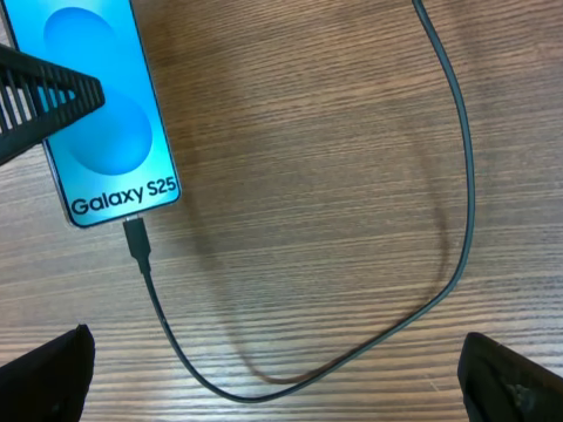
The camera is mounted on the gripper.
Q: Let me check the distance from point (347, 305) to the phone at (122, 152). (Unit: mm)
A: About 172 millimetres
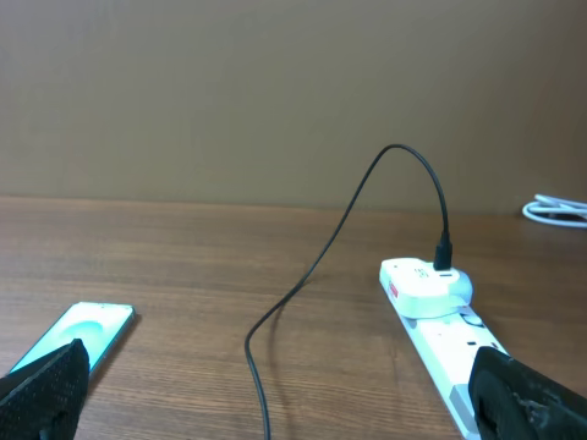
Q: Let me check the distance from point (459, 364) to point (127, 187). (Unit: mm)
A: About 553 millimetres
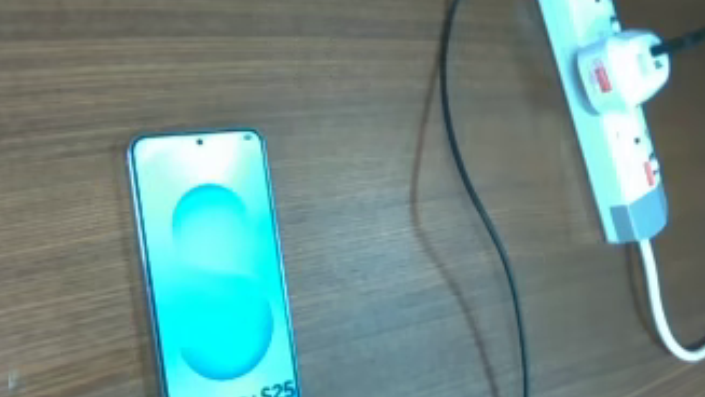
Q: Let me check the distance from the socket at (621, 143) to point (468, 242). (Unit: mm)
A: About 153 millimetres
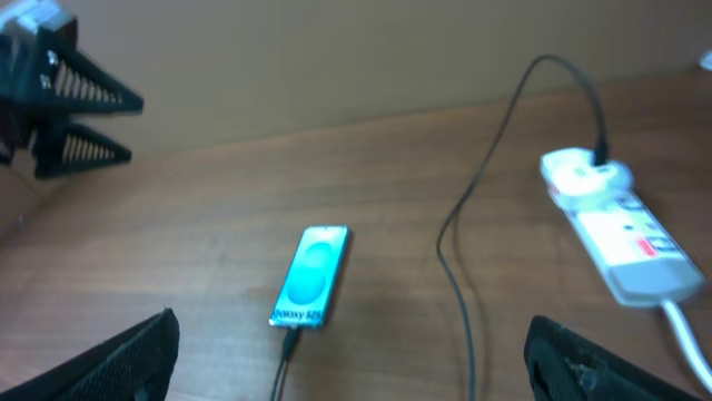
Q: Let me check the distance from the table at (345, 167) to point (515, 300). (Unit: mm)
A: About 341 millimetres
